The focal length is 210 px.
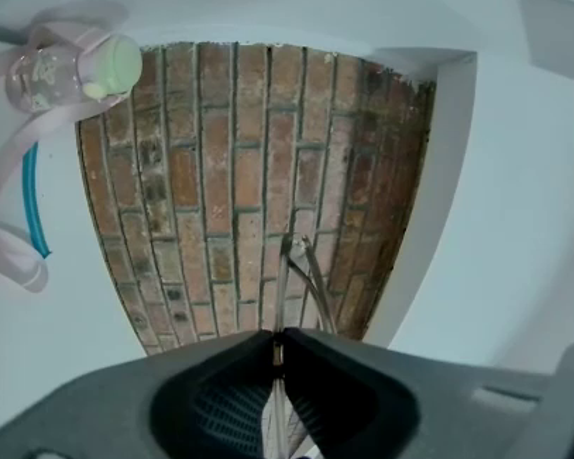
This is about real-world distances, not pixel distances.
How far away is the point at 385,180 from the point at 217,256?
411mm

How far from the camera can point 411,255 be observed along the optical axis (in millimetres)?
433

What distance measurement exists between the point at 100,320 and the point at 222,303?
29.2 centimetres

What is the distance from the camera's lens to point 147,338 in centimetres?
52.0

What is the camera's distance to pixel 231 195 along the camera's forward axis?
1.306ft

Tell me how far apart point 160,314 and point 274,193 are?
438 millimetres

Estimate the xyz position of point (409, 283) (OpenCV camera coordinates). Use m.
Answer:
(0.272, 0.120, 0.430)

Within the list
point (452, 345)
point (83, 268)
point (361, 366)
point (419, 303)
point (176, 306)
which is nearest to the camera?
point (361, 366)

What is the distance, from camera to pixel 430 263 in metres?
0.372

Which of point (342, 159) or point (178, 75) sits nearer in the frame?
point (178, 75)

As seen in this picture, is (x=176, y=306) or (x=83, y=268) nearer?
(x=83, y=268)

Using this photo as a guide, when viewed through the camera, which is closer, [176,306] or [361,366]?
[361,366]

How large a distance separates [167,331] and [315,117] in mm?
653

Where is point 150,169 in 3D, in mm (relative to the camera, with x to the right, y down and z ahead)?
(-252, -112, 344)

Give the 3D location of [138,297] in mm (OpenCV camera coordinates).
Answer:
(-372, 174, 455)

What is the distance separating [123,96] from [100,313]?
0.444m

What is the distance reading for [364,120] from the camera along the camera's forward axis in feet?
1.267

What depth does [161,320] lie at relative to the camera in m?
0.499

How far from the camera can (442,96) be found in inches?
12.53

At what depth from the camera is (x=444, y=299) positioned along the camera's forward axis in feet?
1.395

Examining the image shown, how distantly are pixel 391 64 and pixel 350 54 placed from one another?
0.087m

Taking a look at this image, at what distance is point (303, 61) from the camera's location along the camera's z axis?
0.320 m

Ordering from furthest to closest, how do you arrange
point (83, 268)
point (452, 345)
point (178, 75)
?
point (452, 345), point (83, 268), point (178, 75)
